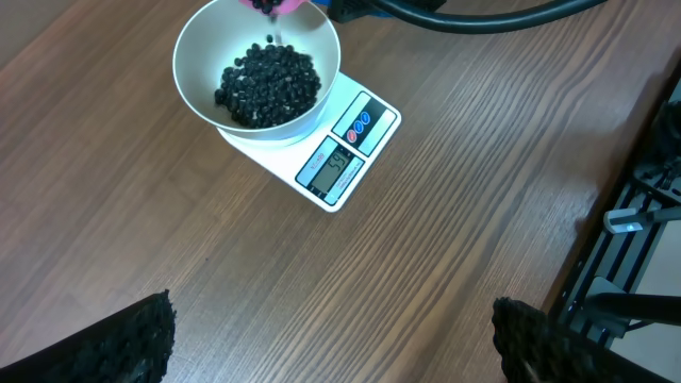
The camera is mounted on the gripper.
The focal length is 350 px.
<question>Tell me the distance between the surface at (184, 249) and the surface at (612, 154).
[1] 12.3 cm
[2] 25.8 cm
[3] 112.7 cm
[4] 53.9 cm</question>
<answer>4</answer>
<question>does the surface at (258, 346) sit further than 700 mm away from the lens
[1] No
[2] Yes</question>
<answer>1</answer>
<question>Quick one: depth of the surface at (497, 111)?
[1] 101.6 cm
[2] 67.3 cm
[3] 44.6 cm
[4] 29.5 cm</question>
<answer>3</answer>
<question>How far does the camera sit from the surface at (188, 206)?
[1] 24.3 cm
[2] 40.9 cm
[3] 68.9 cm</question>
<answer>2</answer>
